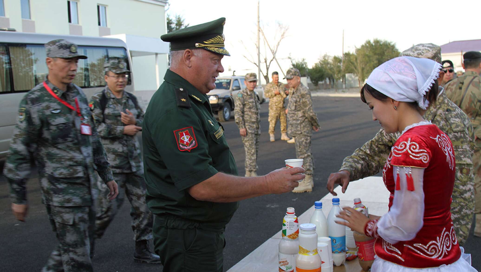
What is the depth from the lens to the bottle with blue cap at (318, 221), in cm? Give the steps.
Opposite edges: (315, 201), (320, 237)
Real size across the line of sight ≈ 23.5 cm
Size in the image = sqrt((320 - 315)^2 + (237 - 201)^2) = 36 px
Focal length ≈ 400 px
Depth = focal length * real size / size in the image = 400 * 23.5 / 36 = 261.1 cm
